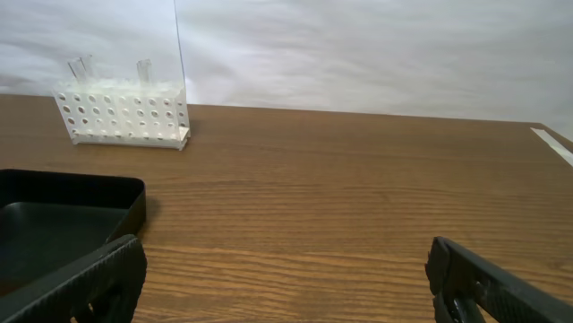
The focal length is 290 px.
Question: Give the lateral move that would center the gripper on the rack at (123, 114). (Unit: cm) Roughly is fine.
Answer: 26 centimetres to the left.

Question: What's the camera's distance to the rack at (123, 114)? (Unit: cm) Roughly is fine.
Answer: 45 centimetres or so.

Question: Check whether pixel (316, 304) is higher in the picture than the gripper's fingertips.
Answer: No.

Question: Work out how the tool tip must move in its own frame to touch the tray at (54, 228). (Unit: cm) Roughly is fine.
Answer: It's 26 centimetres to the left, 14 centimetres down and 17 centimetres forward.

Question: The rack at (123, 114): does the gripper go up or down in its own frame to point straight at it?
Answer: In the tool frame, the vertical direction toward the rack at (123, 114) is down.

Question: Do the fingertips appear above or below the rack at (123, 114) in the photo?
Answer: In the photo, the fingertips are below the rack at (123, 114).

